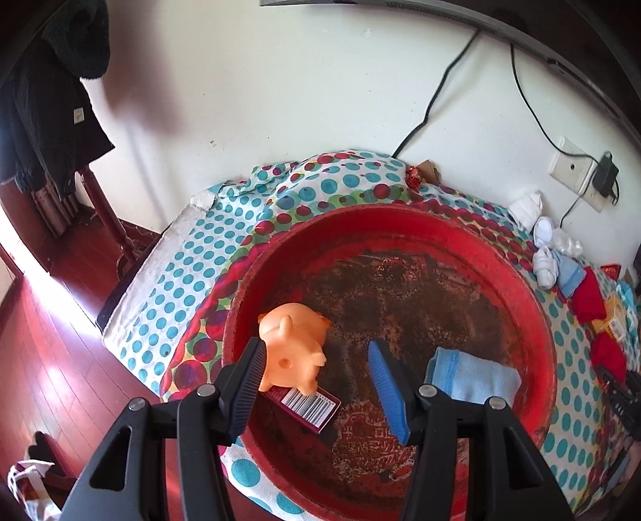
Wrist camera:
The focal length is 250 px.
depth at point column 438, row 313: 23.7cm
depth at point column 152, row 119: 52.2cm
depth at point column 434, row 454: 4.6cm
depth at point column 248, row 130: 48.0cm
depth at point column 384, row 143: 40.1cm
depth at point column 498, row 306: 23.9cm
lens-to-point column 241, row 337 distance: 19.0cm
